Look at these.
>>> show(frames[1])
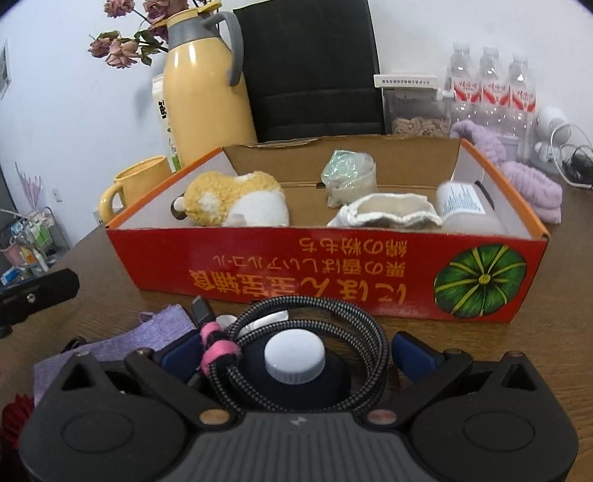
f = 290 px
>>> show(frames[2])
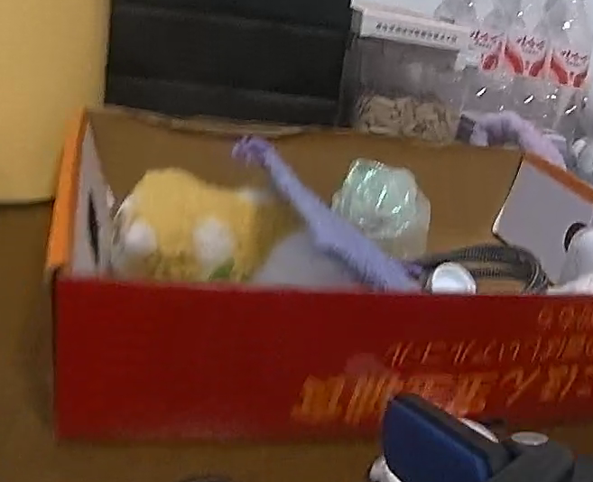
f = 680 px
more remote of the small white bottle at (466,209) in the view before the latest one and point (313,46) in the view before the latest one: Point (313,46) in the view before the latest one
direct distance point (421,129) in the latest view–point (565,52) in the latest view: 23.6 centimeters
